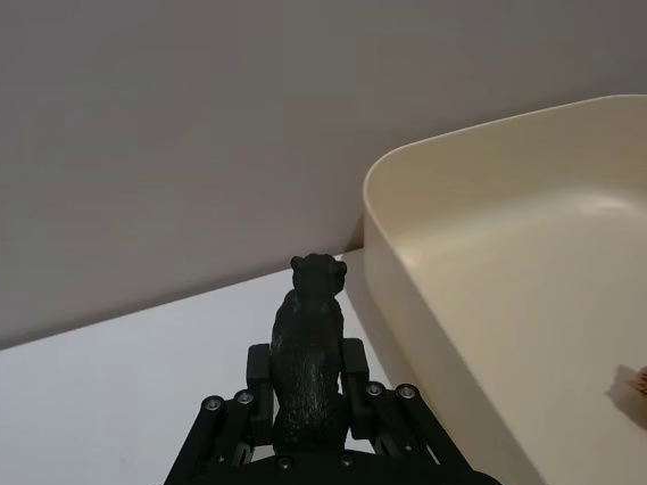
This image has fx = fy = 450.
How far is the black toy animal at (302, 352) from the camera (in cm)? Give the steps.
Actual span ≈ 2.4 cm
Edges: (272, 353), (341, 352)
Span in pixels = sqrt((341 - 272)^2 + (353 - 352)^2) = 69 px
Depth = focal length * actual span / span in pixels = 450 * 2.4 / 69 = 15.7 cm
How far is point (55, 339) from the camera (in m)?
0.288
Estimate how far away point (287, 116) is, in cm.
24.3
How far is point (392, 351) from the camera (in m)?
0.269
